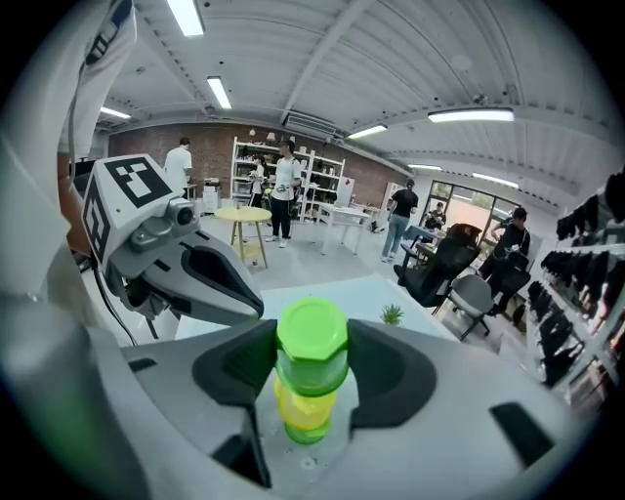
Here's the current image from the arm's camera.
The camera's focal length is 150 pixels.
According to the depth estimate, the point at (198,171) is 3.25 m from the camera.
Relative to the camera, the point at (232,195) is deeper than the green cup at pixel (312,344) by 3.43 m.
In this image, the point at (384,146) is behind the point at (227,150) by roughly 0.62 m.
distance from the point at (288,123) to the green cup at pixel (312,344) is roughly 4.39 m
